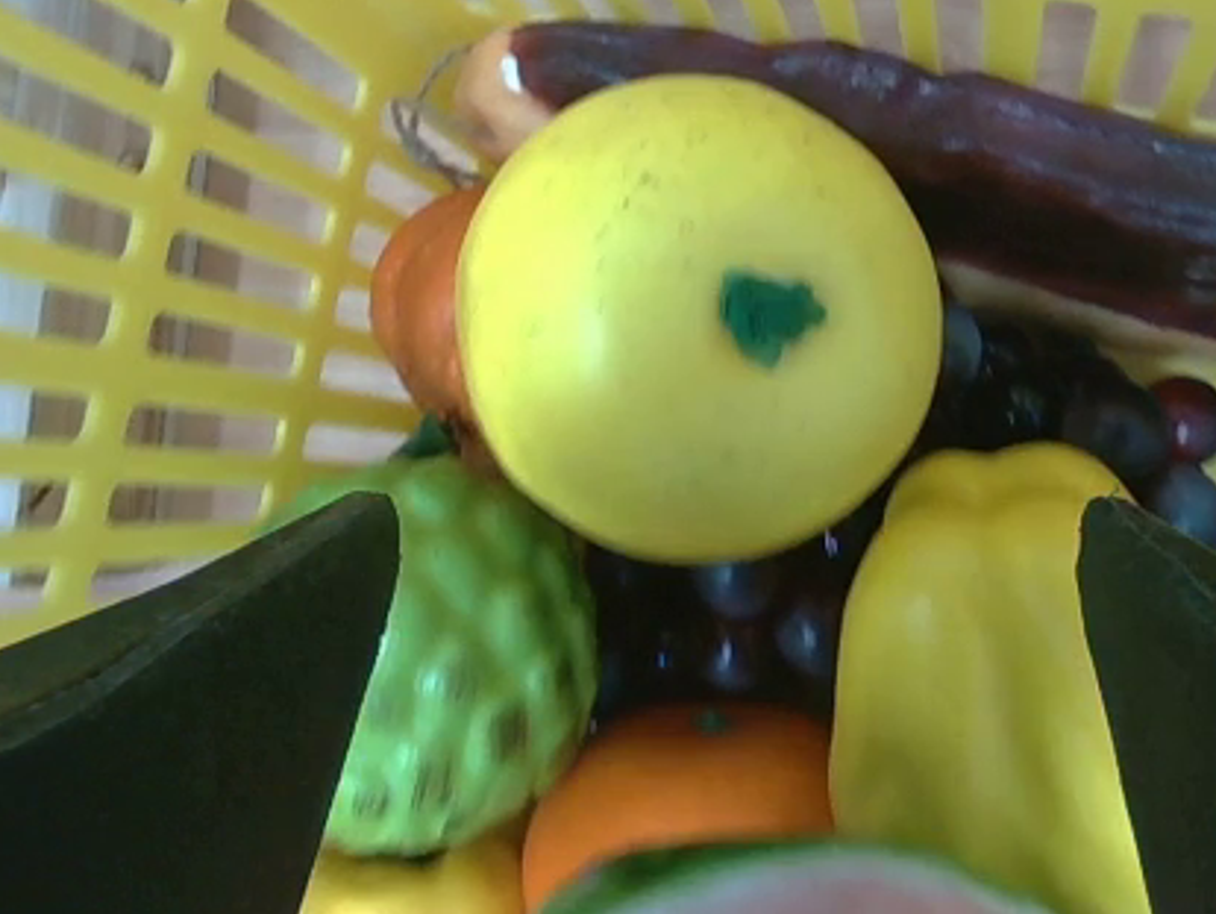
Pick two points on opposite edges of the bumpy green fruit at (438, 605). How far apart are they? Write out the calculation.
True size ≈ 7.2 cm
Endpoints: (413, 459), (479, 832)
Size in the image = √((479 - 413)² + (832 - 459)²) = 379 px
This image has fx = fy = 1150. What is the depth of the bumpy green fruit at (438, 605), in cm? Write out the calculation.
Depth = focal length · true size / size in the image = 1150 · 7.2 / 379 = 21.8 cm
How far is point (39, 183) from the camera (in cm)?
17.5
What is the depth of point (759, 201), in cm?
16.1
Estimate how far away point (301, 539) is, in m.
0.125
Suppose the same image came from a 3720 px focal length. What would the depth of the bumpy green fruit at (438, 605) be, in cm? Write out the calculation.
Depth = focal length · true size / size in the image = 3720 · 7.2 / 379 = 70.7 cm
